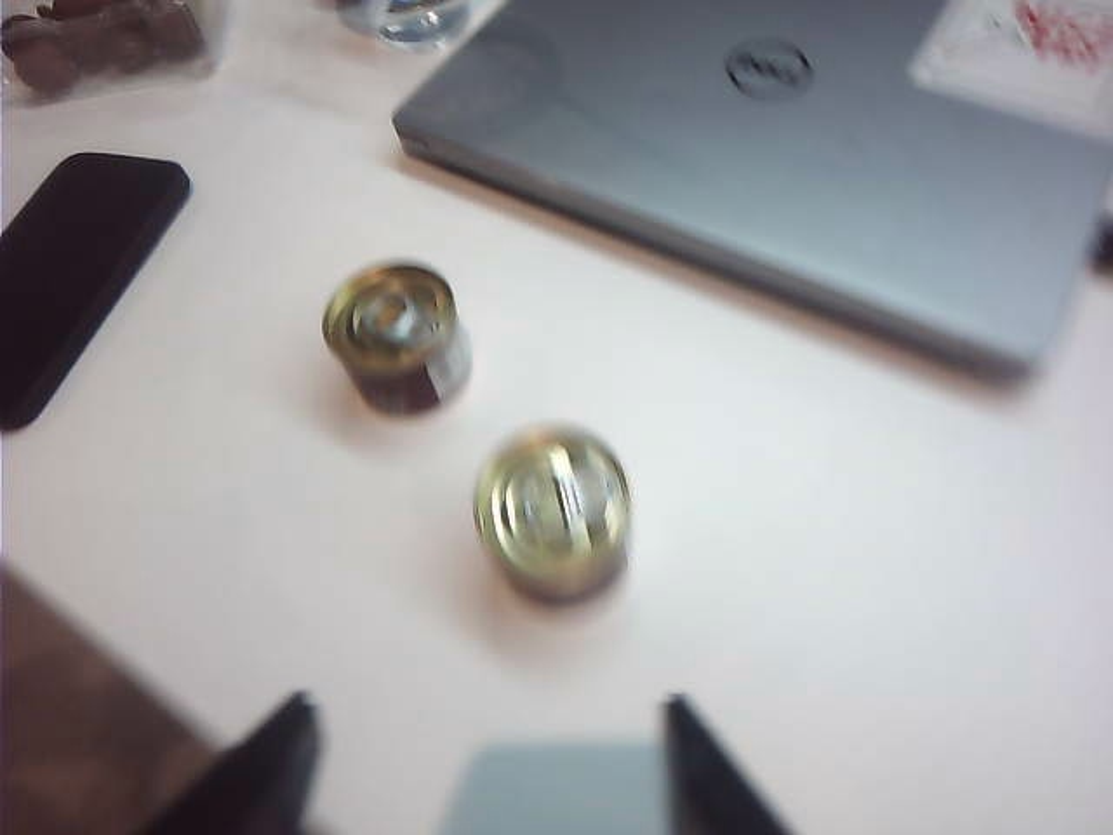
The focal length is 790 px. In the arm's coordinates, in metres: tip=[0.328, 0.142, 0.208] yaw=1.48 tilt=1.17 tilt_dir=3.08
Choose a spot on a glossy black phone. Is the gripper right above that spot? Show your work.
Glossy black phone: pixel (87, 230)
Where the gripper would land: below the image
Error right in the image: about -0.261 m
Error up in the image: about 0.287 m
Image right, in the arm's axes = (cos(yaw), sin(yaw)) = (cos(1.48), sin(1.48)) = (0.091, 0.996)
Image up, in the arm's axes = (-sin(yaw), cos(yaw)) = (-0.996, 0.091)
Move = error right * image right + error up * image up = -0.261 * (0.091, 0.996) + 0.287 * (-0.996, 0.091) = (-0.310, -0.234) m
Target = tip + move = (0.328, 0.142) + (-0.310, -0.234) = (0.018, -0.092) m
Length of the move = sqrt((-0.310)^2 + (-0.234)^2) = 0.388 m
Lined up (within 0.02 m)? 0.388 >= 0.02, so no
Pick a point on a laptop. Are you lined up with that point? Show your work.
Laptop: pixel (762, 140)
Where the gripper would land: below the image
Error right in the image: about 0.085 m
Error up in the image: about 0.303 m
Image right, in the arm's axes = (cos(yaw), sin(yaw)) = (cos(1.48), sin(1.48)) = (0.091, 0.996)
Image up, in the arm's axes = (-sin(yaw), cos(yaw)) = (-0.996, 0.091)
Move = error right * image right + error up * image up = 0.085 * (0.091, 0.996) + 0.303 * (-0.996, 0.091) = (-0.294, 0.112) m
Target = tip + move = (0.328, 0.142) + (-0.294, 0.112) = (0.034, 0.254) m
Length of the move = sqrt((-0.294)^2 + 0.112^2) = 0.315 m
Lined up (within 0.02 m)? 0.315 >= 0.02, so no
